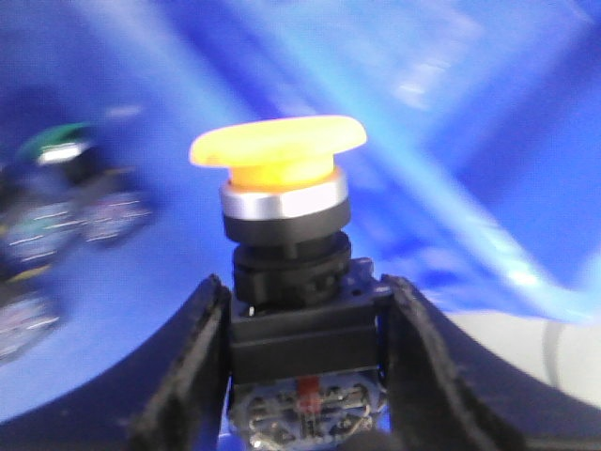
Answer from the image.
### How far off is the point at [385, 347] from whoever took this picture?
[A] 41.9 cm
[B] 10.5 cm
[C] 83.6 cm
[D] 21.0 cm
B

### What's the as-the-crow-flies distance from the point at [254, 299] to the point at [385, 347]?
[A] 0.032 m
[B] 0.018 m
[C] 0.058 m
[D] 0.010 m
A

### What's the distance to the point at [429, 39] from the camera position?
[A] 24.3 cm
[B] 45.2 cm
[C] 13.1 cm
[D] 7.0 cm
B

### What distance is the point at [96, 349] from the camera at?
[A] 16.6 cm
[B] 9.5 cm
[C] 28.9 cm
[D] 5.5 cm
C

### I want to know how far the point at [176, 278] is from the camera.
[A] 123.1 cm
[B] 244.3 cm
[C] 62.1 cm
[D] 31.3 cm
D

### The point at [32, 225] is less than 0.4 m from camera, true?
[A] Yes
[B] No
A

